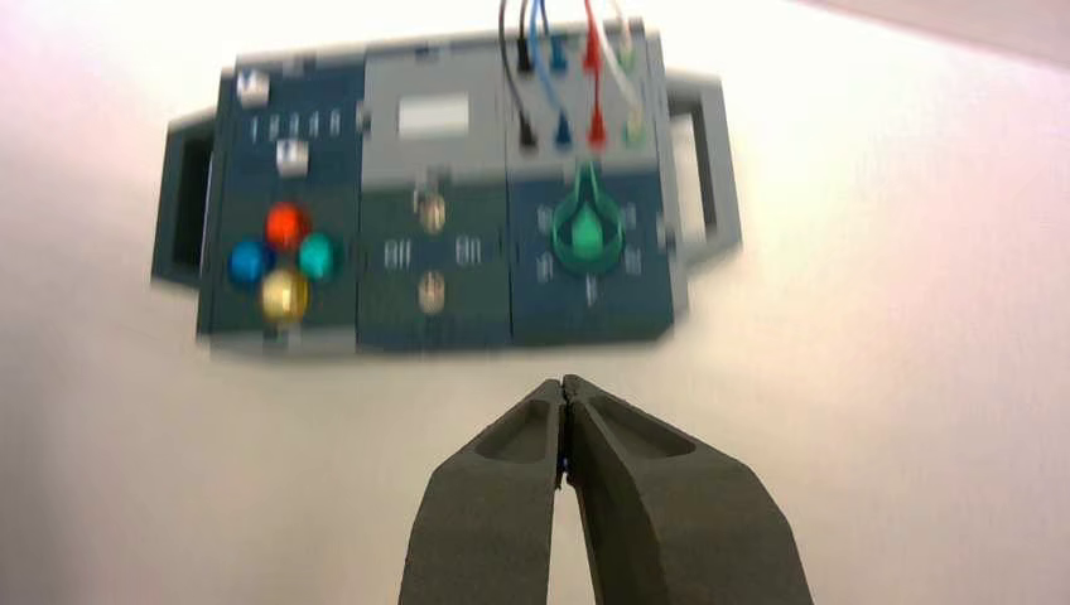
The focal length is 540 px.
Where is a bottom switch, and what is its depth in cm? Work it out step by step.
Pixel: (432, 293)
Edge pixels: (431, 271), (431, 314)
Apparent size = 314 - 271 = 43 px
Real size: about 2.7 cm
Depth = focal length * real size / apparent size = 540 * 2.7 / 43 = 33.9 cm
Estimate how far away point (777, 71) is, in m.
0.442
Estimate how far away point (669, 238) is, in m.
0.331
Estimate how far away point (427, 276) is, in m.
0.339
